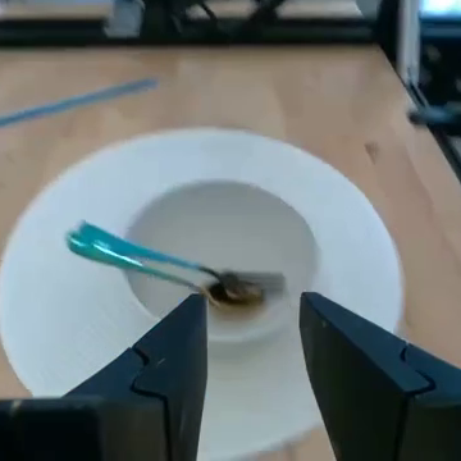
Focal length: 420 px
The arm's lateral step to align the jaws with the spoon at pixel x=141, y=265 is 6.2 centimeters to the left.
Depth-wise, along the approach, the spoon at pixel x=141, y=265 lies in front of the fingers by 18.0 centimeters.
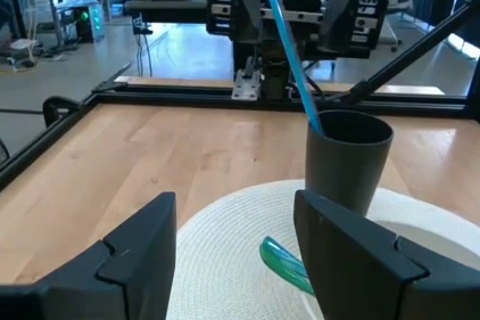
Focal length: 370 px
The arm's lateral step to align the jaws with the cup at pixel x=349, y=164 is 12.2 centimeters to the right.
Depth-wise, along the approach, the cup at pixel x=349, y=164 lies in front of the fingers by 20.0 centimeters.
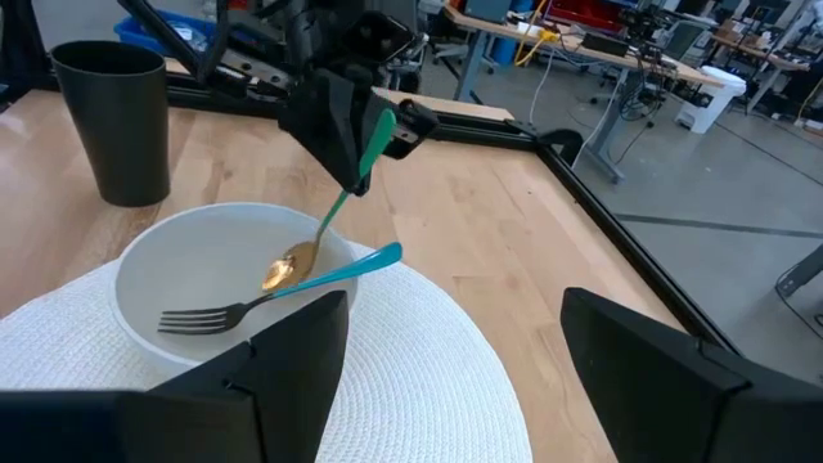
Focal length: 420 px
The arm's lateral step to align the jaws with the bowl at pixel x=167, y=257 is 18.0 centimeters to the left.
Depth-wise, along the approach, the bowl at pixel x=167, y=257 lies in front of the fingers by 16.6 centimeters.
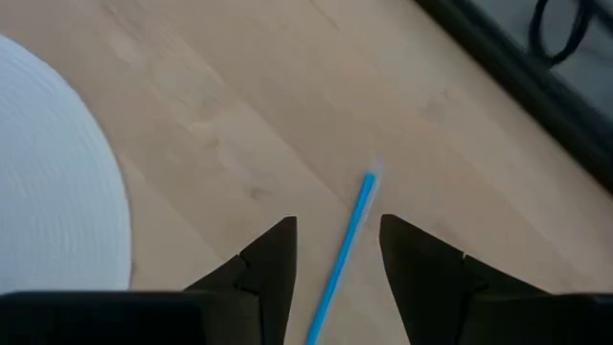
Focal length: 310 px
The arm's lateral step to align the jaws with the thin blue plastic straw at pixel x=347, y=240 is 1.8 centimeters to the right.
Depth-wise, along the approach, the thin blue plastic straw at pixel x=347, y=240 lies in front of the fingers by 9.8 centimeters.
